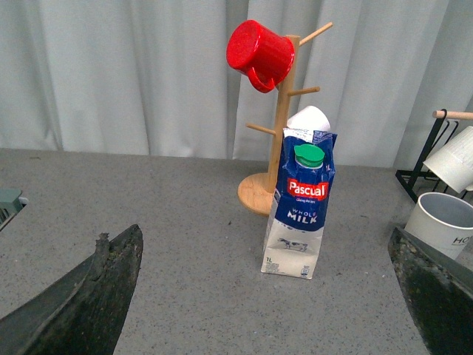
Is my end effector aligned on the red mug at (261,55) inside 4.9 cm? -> yes
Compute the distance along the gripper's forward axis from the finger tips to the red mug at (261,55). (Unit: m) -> around 0.330 m
